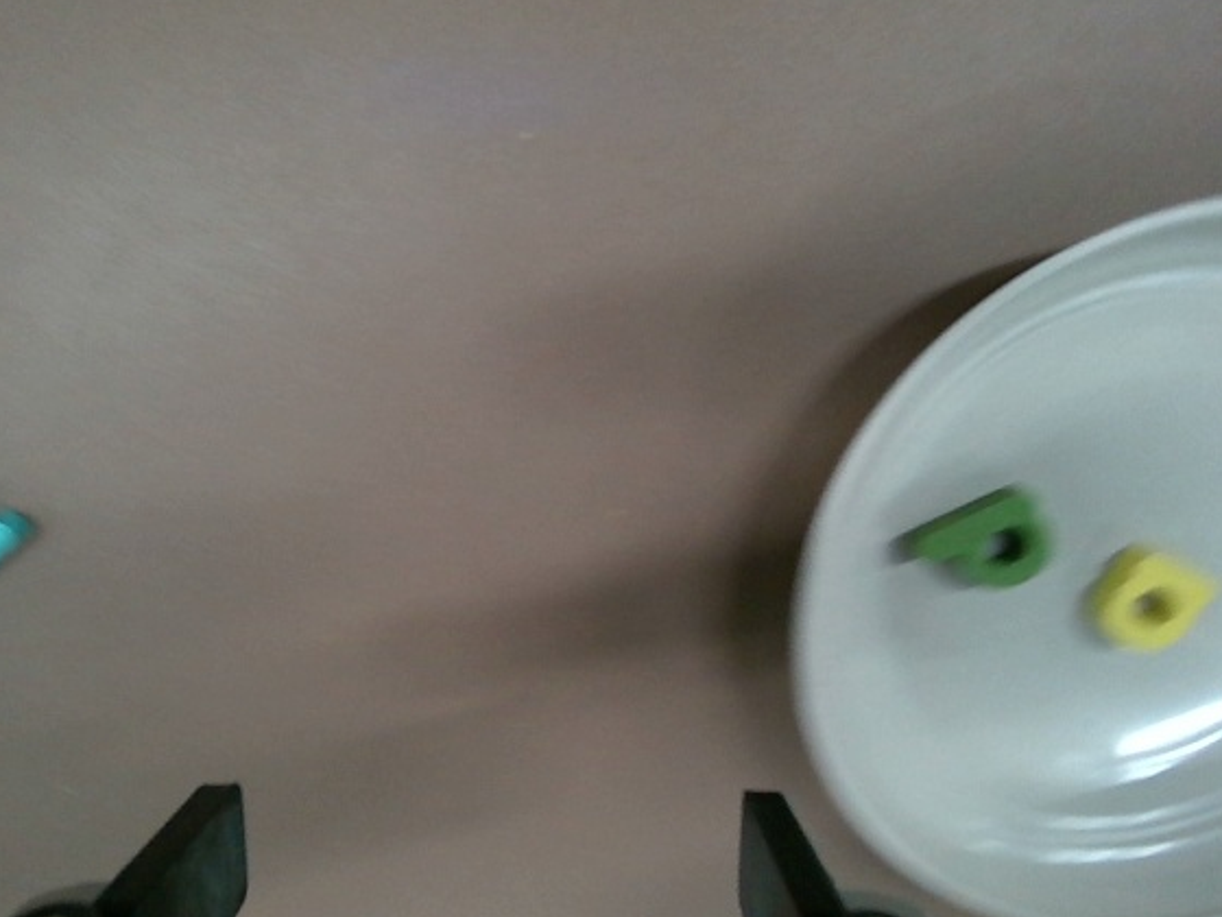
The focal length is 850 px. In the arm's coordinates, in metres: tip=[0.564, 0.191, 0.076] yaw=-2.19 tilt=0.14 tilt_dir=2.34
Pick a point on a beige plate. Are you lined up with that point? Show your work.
Beige plate: at (902, 717)
Spot straight below the gripper: (521, 638)
Gap right in the picture ≈ 0.108 m
Gap up in the picture ≈ -0.021 m
Picture right, in the arm's axes = (cos(yaw), sin(yaw)) = (cos(-2.19), sin(-2.19)) = (-0.580, -0.814)
Picture up, in the arm's axes = (-sin(yaw), cos(yaw)) = (0.814, -0.580)
Move = gap right × picture right + gap up × picture up = 0.108 × (-0.580, -0.814) + (-0.021) × (0.814, -0.580) = (-0.080, -0.076) m
New position = tip + move = (0.564, 0.191) + (-0.080, -0.076) = (0.484, 0.115) m
Length of the move = √((-0.080)² + (-0.076)²) = 0.110 m
Lined up (within 0.02 m)? 0.110 ≥ 0.02, so no
